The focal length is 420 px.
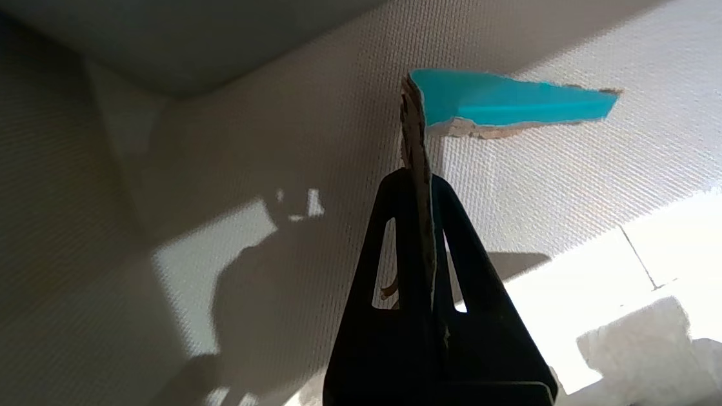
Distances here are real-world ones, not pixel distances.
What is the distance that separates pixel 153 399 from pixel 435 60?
0.174 m

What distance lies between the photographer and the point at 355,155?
0.175 m

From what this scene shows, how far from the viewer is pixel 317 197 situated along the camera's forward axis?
0.173 meters

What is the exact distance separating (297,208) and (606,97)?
0.130m

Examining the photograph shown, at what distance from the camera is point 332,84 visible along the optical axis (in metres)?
0.180

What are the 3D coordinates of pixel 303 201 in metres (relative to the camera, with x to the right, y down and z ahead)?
(-0.023, -0.001, 0.173)

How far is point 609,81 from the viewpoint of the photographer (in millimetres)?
161

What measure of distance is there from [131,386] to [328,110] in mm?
129

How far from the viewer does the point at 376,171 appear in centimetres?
17.3

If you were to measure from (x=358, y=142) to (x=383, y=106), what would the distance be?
19mm

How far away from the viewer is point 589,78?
0.163 m

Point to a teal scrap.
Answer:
(506, 104)

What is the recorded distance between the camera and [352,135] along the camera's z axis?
0.177 m

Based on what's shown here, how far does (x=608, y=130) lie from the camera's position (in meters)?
0.160

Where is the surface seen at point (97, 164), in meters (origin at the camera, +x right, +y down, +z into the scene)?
(-0.105, -0.015, 0.171)
